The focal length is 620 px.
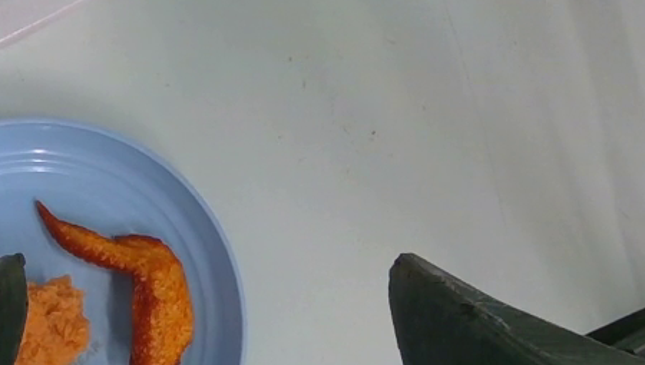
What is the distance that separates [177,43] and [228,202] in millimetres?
97

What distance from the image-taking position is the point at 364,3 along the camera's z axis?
1.444ft

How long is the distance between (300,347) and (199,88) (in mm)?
163

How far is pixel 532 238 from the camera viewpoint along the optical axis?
50.0cm

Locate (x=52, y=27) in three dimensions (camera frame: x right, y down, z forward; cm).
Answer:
(-14.3, -8.3, 30.8)

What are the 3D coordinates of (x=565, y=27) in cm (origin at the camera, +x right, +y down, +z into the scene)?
(20.2, -13.2, 56.9)

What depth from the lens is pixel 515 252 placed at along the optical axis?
0.485m

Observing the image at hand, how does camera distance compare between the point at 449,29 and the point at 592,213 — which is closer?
the point at 449,29

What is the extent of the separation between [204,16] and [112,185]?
124 millimetres

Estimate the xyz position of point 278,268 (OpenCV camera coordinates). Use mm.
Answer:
(-27, 51, 364)

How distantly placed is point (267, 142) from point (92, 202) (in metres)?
0.117

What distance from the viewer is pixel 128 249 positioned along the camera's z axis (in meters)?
0.296

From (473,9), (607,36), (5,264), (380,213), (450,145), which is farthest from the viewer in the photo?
(607,36)

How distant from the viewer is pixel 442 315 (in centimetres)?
12.0

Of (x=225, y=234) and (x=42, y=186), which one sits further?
(x=225, y=234)

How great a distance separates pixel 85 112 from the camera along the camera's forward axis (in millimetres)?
311

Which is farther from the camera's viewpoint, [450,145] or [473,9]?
[473,9]

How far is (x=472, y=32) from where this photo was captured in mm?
499

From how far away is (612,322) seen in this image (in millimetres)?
539

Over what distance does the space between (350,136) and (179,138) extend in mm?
121

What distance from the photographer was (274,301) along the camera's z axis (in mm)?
359

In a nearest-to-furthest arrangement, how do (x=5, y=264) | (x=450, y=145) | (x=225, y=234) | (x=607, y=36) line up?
1. (x=5, y=264)
2. (x=225, y=234)
3. (x=450, y=145)
4. (x=607, y=36)

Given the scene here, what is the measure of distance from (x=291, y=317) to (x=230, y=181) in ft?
0.288
